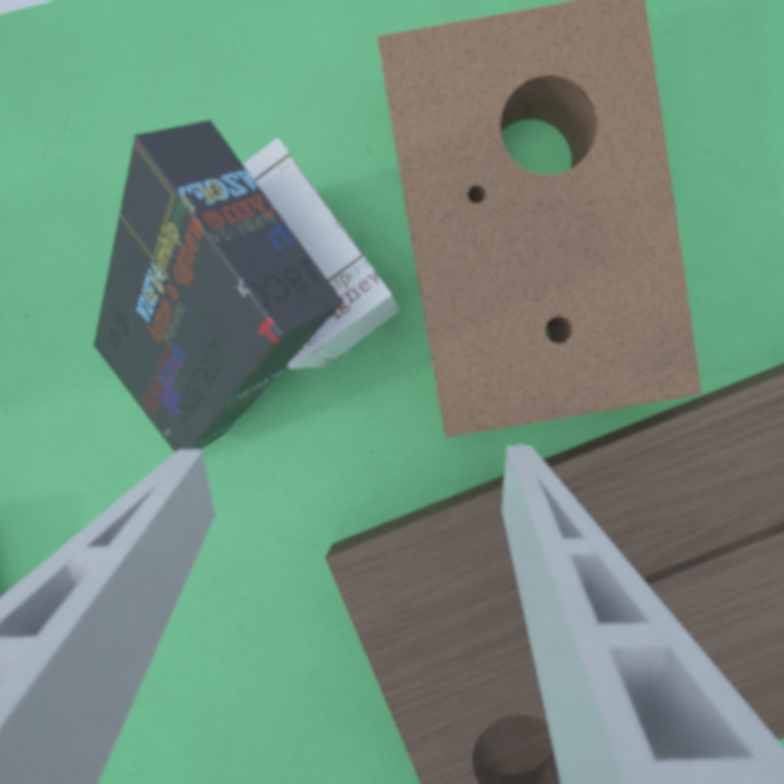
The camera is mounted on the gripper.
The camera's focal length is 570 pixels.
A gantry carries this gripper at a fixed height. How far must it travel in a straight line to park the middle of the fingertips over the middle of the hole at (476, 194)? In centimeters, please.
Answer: 8 cm
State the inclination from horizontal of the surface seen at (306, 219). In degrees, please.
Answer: 0°
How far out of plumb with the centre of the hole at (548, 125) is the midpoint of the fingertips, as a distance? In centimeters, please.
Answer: 10 cm
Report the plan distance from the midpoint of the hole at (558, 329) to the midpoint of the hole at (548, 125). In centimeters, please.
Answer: 6 cm
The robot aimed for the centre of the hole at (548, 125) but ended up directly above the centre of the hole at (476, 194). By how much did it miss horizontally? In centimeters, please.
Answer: 3 cm
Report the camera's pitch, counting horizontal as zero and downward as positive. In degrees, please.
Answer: 85°
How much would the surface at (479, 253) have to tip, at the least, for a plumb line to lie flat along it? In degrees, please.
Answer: 90°
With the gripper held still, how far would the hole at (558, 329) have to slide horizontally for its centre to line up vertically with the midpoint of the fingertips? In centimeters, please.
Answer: 6 cm
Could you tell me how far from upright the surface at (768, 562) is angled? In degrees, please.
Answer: 90°
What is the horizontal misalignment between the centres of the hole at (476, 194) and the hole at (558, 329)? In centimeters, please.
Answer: 5 cm
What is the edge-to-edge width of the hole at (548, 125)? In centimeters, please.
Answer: 3 cm
